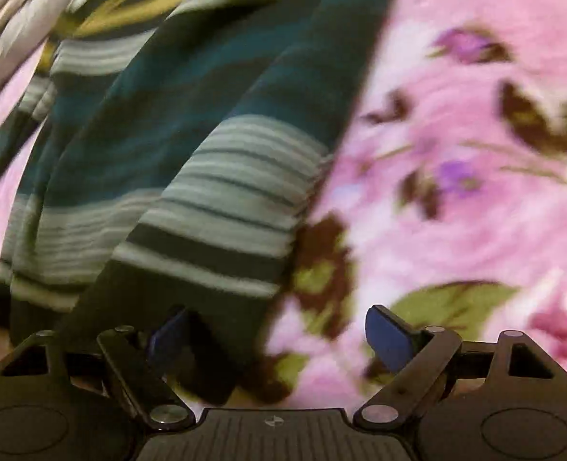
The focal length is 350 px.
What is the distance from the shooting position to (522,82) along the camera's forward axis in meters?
0.143

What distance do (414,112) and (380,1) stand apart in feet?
0.280

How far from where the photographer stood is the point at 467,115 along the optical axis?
0.499ft

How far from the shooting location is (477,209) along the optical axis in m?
0.141

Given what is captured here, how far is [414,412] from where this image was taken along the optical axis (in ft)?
0.186

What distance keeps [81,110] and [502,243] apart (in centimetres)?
33.9

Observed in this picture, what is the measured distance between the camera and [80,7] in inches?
12.79

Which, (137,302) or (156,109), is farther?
(156,109)

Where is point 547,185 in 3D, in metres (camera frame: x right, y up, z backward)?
(0.120, 0.020, -0.130)

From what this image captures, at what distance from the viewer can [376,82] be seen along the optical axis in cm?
17.7

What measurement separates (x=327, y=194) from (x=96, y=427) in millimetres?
144

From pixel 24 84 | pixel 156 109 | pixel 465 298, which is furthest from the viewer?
pixel 24 84

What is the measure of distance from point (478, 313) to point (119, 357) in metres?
0.131

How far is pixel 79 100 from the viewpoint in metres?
0.287

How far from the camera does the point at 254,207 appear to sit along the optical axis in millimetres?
167

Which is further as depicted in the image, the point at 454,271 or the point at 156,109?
the point at 156,109

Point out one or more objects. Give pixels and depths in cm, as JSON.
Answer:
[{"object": "pale grey patterned cloth", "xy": [10, 2], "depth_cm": 39.1}, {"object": "pink floral blanket", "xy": [491, 180], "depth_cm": 14.1}]

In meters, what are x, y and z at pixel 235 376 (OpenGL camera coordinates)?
(-0.021, -0.065, -0.150)
